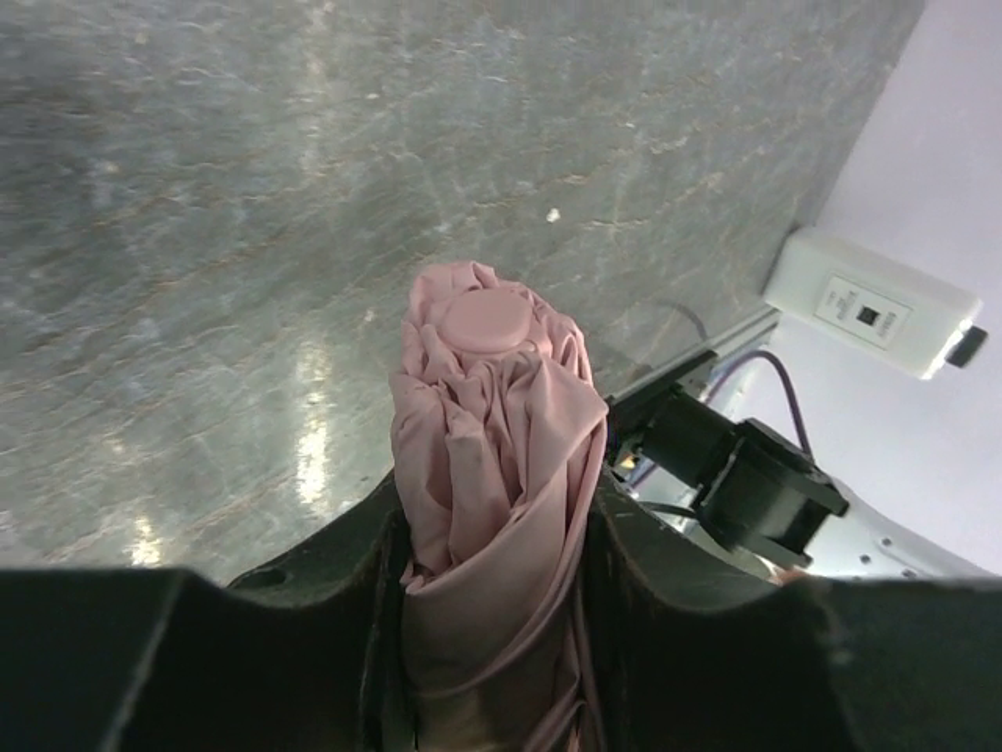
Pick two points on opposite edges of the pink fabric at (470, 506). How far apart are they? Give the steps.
Real size ≈ 2.9 cm
Edges: (404, 506), (587, 506)
Size in the image = 587 − 404 = 183 px
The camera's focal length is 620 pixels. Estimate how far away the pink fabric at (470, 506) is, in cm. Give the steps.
Distance from the camera = focal length × real size ÷ size in the image = 620 × 2.9 ÷ 183 = 9.8 cm
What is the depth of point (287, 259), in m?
0.178
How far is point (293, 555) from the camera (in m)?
0.084
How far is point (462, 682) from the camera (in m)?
0.098
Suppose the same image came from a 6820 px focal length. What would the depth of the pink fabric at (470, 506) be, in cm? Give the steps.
Distance from the camera = focal length × real size ÷ size in the image = 6820 × 2.9 ÷ 183 = 108.1 cm
